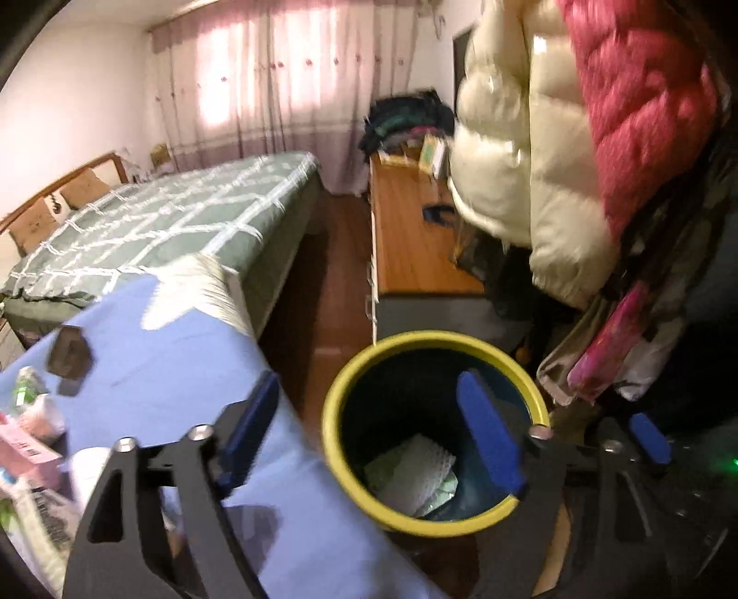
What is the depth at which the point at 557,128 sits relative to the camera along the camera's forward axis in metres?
0.189

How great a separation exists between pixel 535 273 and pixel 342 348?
3.874 ft

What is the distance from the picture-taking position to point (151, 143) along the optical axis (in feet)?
7.234

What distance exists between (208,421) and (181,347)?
0.325 feet

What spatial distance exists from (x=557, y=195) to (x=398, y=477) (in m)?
0.434

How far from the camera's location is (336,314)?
5.192 feet

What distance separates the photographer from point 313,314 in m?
1.581

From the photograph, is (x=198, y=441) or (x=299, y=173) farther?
(x=299, y=173)

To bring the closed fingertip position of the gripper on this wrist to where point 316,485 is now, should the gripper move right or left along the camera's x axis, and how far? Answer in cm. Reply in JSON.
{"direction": "left", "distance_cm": 3.4}

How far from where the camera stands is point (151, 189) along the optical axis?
1637mm

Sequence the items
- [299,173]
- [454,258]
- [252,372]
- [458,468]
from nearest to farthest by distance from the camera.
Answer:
1. [252,372]
2. [458,468]
3. [454,258]
4. [299,173]

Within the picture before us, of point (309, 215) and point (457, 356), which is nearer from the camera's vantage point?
point (457, 356)

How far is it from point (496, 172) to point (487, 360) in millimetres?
225

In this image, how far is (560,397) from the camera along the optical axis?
299mm

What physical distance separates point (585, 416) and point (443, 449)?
235 millimetres

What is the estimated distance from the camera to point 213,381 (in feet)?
0.736

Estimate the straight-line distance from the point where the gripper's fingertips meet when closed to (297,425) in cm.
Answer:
11.7

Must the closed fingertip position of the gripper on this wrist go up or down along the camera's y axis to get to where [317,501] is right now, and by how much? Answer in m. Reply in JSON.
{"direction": "down", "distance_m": 0.098}

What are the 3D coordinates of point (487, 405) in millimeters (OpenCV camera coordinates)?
(40, 34, 84)

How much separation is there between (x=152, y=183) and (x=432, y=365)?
8.945 feet

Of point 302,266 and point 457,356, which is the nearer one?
point 457,356

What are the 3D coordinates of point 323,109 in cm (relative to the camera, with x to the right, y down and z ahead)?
(-40.7, -186.7, 223.8)

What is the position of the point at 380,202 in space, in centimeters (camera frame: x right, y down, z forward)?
(5.7, -38.9, 104.3)

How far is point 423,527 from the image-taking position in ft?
0.555

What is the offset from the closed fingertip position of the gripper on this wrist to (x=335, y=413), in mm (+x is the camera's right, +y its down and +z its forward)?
(-29, 71, 127)

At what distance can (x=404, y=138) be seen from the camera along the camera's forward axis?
5.582 ft

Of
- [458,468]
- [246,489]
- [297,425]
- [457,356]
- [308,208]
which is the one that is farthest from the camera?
[308,208]
